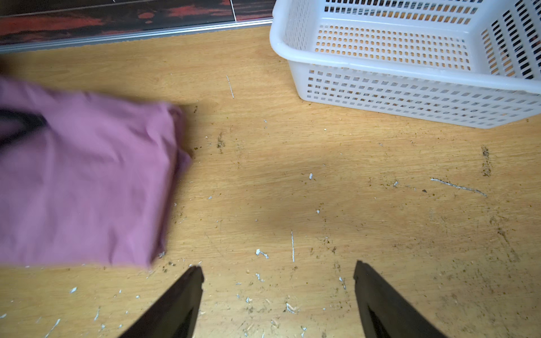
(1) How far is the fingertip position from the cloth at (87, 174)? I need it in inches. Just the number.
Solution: 11
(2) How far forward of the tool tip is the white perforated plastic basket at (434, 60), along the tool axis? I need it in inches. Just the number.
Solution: 12
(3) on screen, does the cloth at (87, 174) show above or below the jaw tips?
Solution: above
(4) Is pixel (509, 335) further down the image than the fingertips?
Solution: yes
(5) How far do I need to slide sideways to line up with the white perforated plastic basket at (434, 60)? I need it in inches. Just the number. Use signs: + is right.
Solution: 11
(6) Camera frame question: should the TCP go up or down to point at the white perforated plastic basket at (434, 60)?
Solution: up
